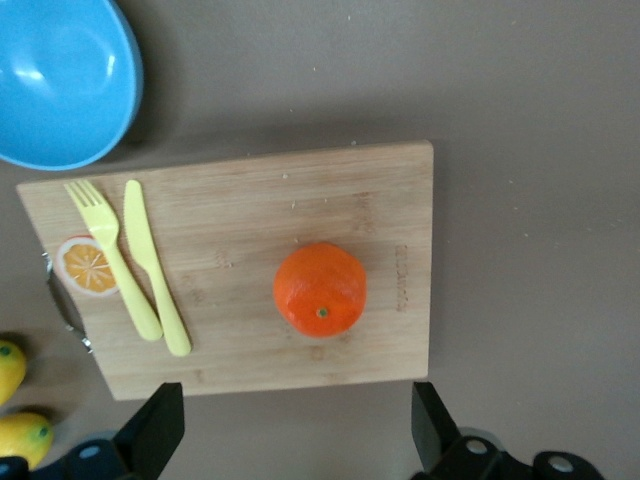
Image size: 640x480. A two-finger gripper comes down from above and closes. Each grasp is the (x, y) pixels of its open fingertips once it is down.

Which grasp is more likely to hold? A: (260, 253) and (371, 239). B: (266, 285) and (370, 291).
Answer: B

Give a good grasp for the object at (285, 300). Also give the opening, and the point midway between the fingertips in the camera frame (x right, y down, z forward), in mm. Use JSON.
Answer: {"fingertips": [[264, 286], [375, 285]], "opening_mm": 90, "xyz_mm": [-2, 34, 314]}

